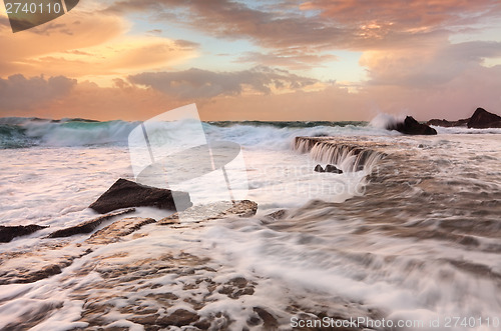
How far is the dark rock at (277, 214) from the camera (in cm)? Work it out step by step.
Endpoints: (268, 217), (286, 210)
Physical size ~ 28.5 cm
Size in pixels = sqrt((286 - 268)**2 + (217 - 210)**2) = 19 px
Focal length ~ 330 px
Distance = focal length * physical size / size in pixels = 330 * 28.5 / 19 = 495.0 cm
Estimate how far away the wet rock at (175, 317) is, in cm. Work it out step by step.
Endpoints: (157, 318), (198, 318)
Physical size ~ 26.1 cm
Size in pixels = 198 - 157 = 41 px
Distance = focal length * physical size / size in pixels = 330 * 26.1 / 41 = 210.1 cm
